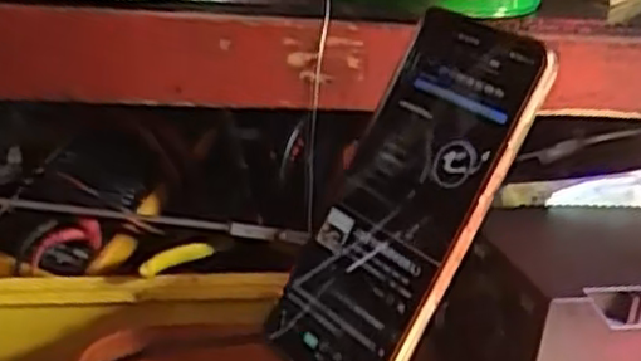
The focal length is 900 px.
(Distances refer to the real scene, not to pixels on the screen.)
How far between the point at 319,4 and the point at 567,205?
0.600ft

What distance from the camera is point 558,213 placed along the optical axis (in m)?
0.51

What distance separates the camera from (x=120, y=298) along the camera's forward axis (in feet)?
1.77

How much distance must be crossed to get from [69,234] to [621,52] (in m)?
0.35

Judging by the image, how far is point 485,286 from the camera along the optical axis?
0.45 m

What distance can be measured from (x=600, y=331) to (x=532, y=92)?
12.7 centimetres

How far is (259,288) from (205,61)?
0.15 meters

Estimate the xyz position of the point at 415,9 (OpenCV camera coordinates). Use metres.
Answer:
(0.050, -0.091, 0.478)

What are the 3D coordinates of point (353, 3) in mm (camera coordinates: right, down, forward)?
(19, -99, 508)

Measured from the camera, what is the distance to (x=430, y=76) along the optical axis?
0.38 meters

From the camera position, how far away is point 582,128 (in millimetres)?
782

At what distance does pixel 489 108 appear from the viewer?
35.6cm

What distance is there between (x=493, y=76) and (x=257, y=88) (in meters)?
0.16

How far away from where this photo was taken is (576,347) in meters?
0.40

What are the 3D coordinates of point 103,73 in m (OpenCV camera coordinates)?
(-0.107, -0.053, 0.462)

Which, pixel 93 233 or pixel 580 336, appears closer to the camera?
pixel 580 336

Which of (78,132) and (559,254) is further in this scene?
(78,132)

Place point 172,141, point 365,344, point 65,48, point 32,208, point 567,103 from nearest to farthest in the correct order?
point 365,344, point 65,48, point 567,103, point 32,208, point 172,141

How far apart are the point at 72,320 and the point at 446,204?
279mm

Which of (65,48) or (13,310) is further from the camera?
(13,310)

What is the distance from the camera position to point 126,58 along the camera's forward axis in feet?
1.53

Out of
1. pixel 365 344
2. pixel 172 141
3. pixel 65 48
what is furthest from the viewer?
pixel 172 141

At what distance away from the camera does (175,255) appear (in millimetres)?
575
